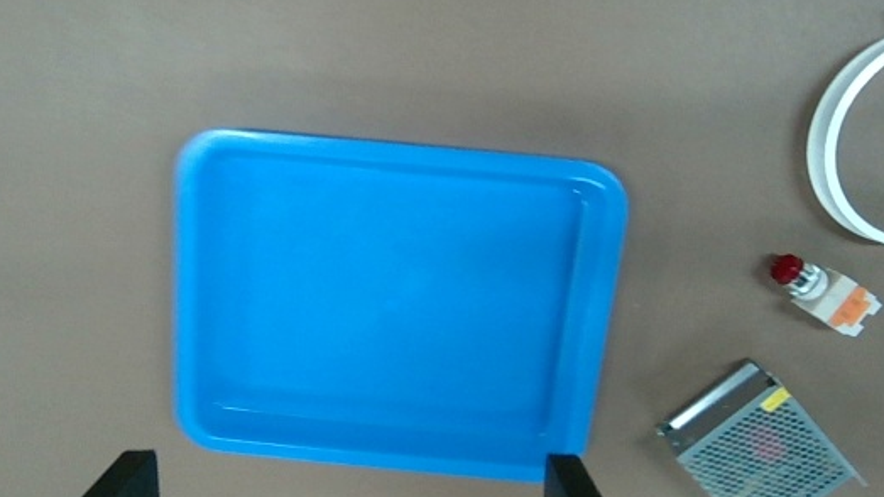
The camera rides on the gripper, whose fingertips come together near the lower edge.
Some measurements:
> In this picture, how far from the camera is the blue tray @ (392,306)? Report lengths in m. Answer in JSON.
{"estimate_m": 0.53}
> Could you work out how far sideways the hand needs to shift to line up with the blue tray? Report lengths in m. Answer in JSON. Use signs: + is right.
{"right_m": 0.01}
